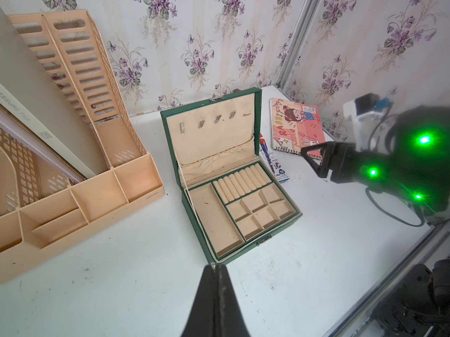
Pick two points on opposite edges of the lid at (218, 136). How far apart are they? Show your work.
True size ≈ 17.4 cm
Edge pixels: (209, 99), (227, 171)
Size in the image = √((227 − 209)² + (171 − 99)²) = 74 px
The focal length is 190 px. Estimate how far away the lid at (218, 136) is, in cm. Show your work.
Depth = focal length × true size / size in the image = 190 × 17.4 / 74 = 44.7 cm
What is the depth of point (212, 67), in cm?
70.4
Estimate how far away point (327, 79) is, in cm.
74.9
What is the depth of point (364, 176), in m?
0.308
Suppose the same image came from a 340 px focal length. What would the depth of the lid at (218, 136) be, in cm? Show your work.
Depth = focal length × true size / size in the image = 340 × 17.4 / 74 = 79.9 cm
